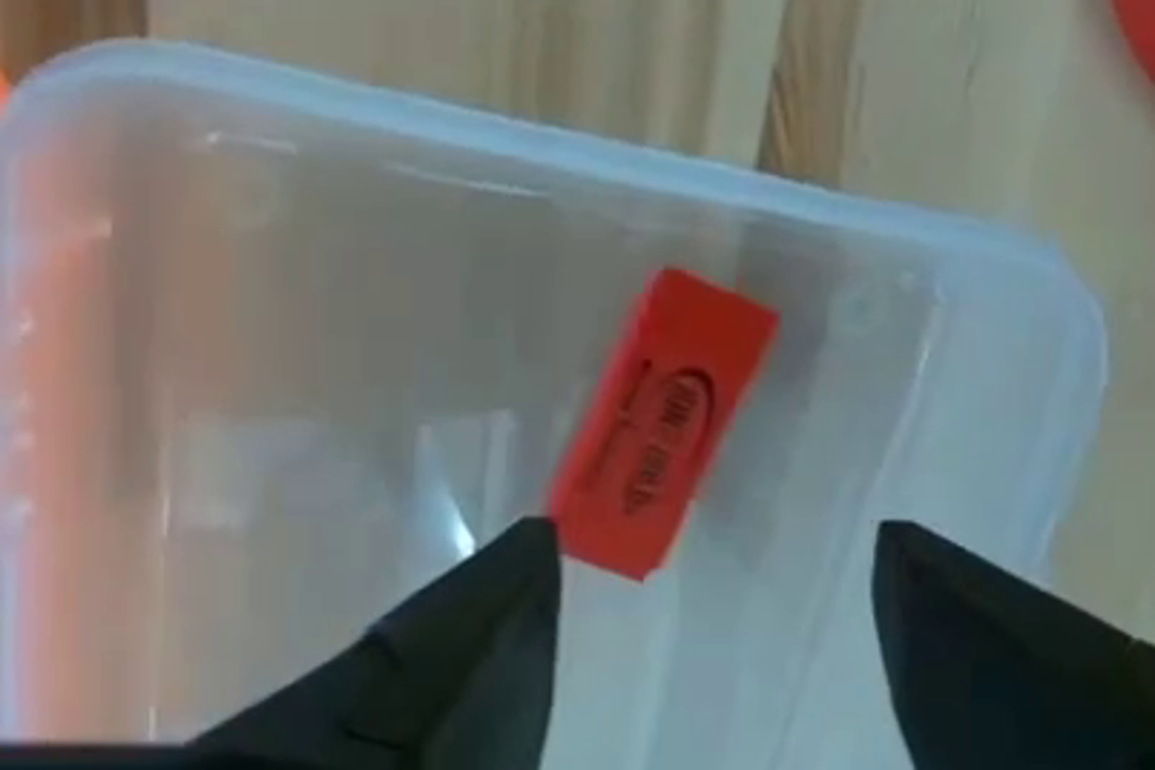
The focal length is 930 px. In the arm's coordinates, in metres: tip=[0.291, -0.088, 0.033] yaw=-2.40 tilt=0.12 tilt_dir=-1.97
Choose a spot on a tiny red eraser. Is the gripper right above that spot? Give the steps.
Tiny red eraser: at (665, 426)
Where the gripper would land: (688, 455)
Gap right in the picture ≈ -0.004 m
Gap up in the picture ≈ 0.005 m
Picture right, in the arm's axes = (cos(yaw), sin(yaw)) = (cos(-2.40), sin(-2.40)) = (-0.737, -0.675)
Picture up, in the arm's axes = (-sin(yaw), cos(yaw)) = (0.675, -0.737)
Move = gap right · picture right + gap up · picture up = -0.004 · (-0.737, -0.675) + 0.005 · (0.675, -0.737) = (0.006, -0.001) m
New position = tip + move = (0.291, -0.088) + (0.006, -0.001) = (0.297, -0.089) m
Distance to move = √(0.006² + (-0.001)²) = 0.006 m
Lined up (within 0.02 m)? 0.006 < 0.02, so yes
